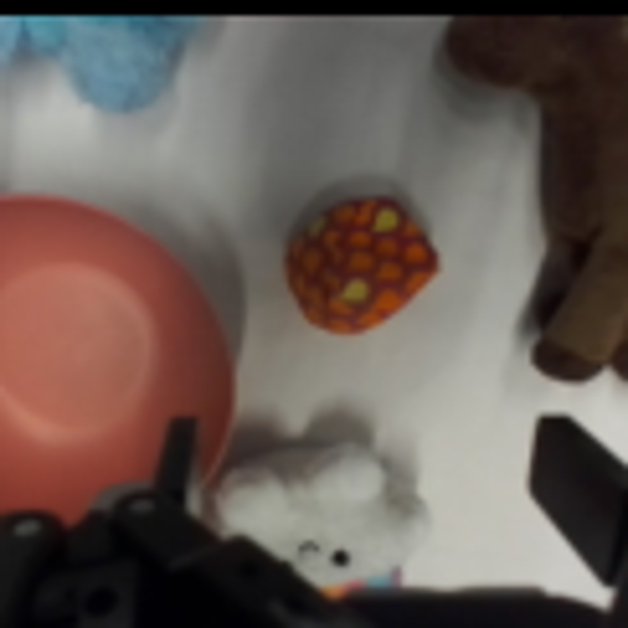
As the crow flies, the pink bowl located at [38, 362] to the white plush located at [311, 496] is 0.164 m.
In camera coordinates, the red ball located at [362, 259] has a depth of 0.296 m.
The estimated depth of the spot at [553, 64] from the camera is 0.282 m.
